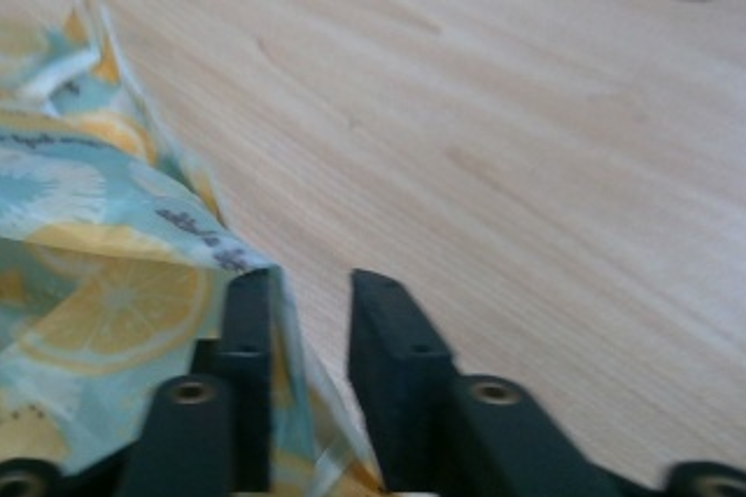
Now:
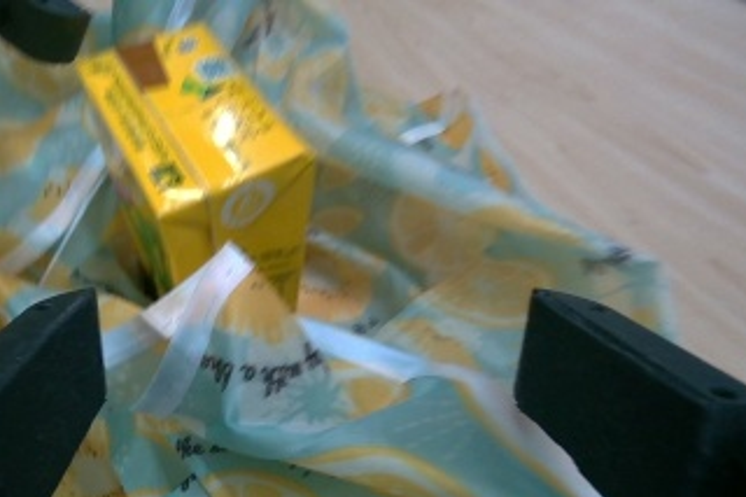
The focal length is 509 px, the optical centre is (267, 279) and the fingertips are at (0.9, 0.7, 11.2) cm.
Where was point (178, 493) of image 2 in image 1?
out of view
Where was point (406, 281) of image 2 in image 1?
[8, 318]
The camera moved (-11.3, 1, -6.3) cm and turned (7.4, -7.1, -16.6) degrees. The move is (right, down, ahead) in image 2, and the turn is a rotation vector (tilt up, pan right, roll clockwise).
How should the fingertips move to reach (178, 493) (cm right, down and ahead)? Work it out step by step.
Match in image 1: out of view, so can't triangulate
Depth ≈ 13.2 cm
Right of the camera = (x - centre x) * depth / focal length = (178 - 267) * 13.2 / 509 = -2.3 cm
Down from the camera = (y - centre y) * depth / focal length = (493 - 279) * 13.2 / 509 = 5.5 cm
From the fingertips = (right, down, depth) - fingertips = (-2.3, 5.5, 13.2) - (0.9, 0.7, 11.2) = (-3.2, 4.8, 2.0) cm
Would closing now pinch that exact spot? no
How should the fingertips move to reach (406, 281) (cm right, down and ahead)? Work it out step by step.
Match in image 1: (8, 318)
Lens distortion: small
With the camera's turn undone = (8, 318) rotated by (-7.4, 7.1, 16.6) degrees = (71, 316)
Shift in x = 71 - 406 = -335 px
Pixels from centre = 71 - 267 = -196 px
Depth = (focal length * move right - pixels from centre * move ahead) / shift = (509 * (-11.3) - (-196) * (-6.3)) / (-335) = (-5751.7 - 1234.8) / (-335) = -6986.5 / (-335) = 20.9 cm
Right of the camera = (x - centre x) * depth / focal length = (406 - 267) * 20.9 / 509 = 5.7 cm
Down from the camera = (y - centre y) * depth / focal length = (281 - 279) * 20.9 / 509 = 0.1 cm
From the fingertips = (right, down, depth) - fingertips = (5.7, 0.1, 20.9) - (0.9, 0.7, 11.2) = (4.8, -0.6, 9.7) cm
Would closing now pinch that exact spot? no
